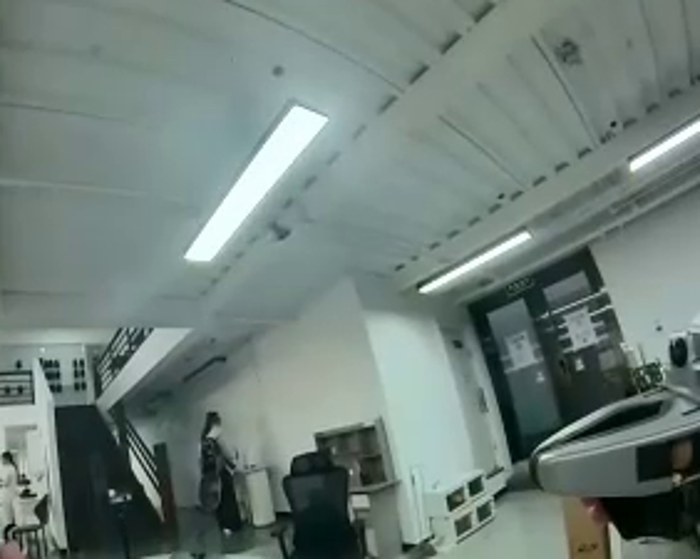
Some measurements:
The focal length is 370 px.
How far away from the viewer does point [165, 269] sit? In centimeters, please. About 294.6cm.
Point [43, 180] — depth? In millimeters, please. About 1542mm.
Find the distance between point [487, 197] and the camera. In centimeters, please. About 367.0cm.
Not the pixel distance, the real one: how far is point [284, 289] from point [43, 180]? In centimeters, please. About 279.6cm.
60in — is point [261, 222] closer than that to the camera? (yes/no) No.
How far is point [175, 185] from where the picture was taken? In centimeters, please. About 216.7cm.
